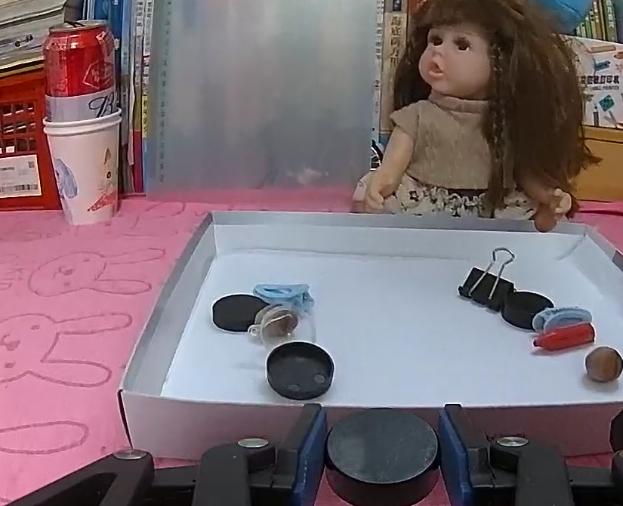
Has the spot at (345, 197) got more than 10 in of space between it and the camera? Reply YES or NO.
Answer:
YES
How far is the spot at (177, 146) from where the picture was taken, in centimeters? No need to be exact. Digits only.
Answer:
55
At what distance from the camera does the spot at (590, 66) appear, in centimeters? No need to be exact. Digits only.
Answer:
52
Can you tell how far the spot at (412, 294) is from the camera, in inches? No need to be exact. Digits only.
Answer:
15
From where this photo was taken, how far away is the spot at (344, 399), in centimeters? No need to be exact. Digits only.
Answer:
27
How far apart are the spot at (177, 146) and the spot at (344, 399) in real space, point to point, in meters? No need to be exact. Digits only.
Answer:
0.36
